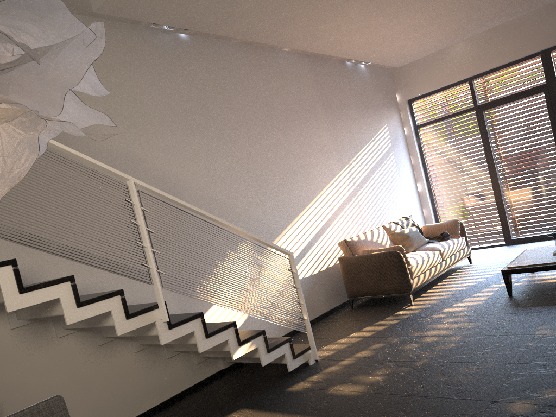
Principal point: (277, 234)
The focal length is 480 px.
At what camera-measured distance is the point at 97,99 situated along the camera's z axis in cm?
424

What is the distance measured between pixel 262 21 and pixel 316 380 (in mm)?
3617

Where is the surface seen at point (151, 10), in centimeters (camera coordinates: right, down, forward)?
(-110, -196, 421)

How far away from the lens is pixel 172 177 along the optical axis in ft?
15.5

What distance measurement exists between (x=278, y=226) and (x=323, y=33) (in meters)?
2.39

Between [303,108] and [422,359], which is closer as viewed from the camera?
[422,359]

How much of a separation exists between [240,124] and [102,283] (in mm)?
2520

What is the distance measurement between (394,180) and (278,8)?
4.19 metres

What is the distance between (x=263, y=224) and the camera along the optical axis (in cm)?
559

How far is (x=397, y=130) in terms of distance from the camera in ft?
28.3

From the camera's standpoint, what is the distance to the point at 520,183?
26.1 ft

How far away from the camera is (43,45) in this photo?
0.93m

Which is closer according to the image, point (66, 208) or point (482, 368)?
point (66, 208)

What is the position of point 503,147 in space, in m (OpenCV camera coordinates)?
(3.76, -1.46, 8.00)

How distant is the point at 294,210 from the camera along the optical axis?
19.9 feet

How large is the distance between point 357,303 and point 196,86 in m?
3.50

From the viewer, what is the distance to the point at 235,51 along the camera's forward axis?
224 inches

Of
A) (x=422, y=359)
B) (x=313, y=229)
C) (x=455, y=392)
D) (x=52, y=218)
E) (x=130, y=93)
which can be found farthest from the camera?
(x=313, y=229)

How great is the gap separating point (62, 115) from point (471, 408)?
9.22 ft

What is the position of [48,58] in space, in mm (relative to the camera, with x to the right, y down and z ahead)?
(-409, -314, 857)

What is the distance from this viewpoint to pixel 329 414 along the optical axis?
10.9 feet

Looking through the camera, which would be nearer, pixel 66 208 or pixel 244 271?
pixel 66 208

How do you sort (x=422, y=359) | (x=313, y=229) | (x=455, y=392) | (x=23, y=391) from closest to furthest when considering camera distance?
(x=455, y=392), (x=23, y=391), (x=422, y=359), (x=313, y=229)
